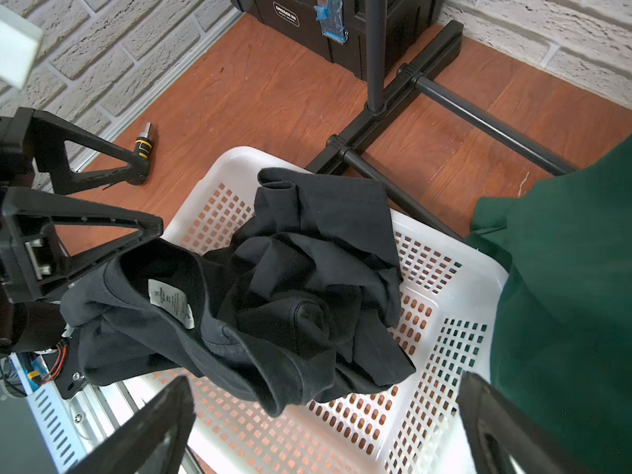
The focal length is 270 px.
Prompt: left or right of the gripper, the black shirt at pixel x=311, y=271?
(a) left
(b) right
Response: a

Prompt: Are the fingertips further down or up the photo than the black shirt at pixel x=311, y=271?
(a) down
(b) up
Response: a

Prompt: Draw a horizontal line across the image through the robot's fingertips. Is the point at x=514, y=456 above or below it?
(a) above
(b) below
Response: b

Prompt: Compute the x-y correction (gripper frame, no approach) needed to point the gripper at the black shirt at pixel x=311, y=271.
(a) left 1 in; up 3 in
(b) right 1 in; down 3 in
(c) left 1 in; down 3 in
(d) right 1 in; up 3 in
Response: c

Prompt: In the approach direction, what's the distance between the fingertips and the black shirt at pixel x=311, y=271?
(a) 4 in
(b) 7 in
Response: b

